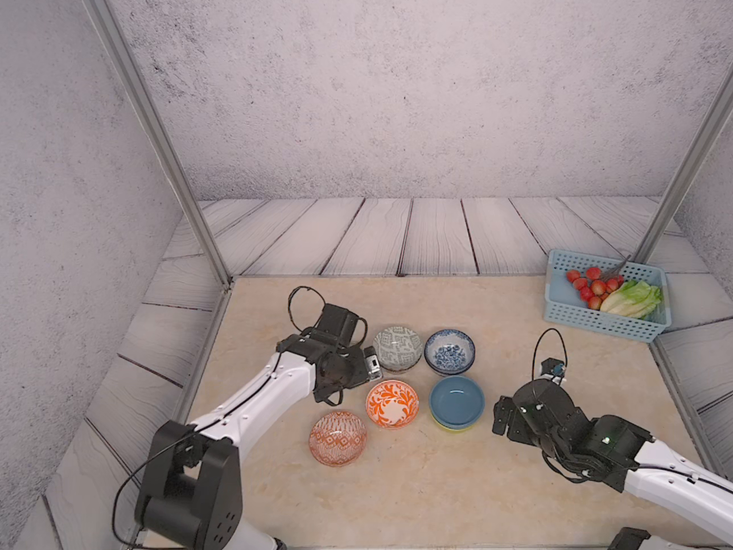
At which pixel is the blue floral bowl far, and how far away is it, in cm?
(448, 352), 103.7 cm
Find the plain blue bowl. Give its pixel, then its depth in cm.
(455, 402), 92.6 cm
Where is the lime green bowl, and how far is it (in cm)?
(433, 417), 89.8 cm
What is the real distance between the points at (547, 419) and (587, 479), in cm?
8.7
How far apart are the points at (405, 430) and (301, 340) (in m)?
0.391
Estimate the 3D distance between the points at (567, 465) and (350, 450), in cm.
47.3
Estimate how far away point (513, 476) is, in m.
0.874
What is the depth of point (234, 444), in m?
0.462
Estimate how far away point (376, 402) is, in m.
0.948
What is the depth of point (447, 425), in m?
0.883
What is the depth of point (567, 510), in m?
0.828
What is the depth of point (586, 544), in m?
0.791
